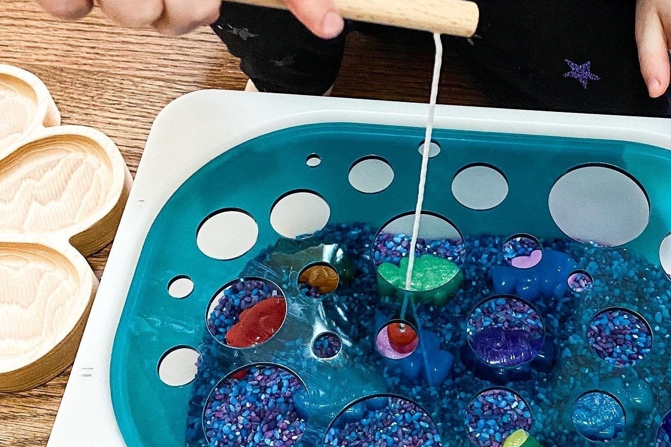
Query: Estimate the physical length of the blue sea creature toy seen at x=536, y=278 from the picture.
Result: 4.7 centimeters
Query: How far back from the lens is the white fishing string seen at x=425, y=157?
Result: 62.1 centimeters
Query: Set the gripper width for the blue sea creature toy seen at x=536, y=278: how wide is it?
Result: 2.6 centimeters
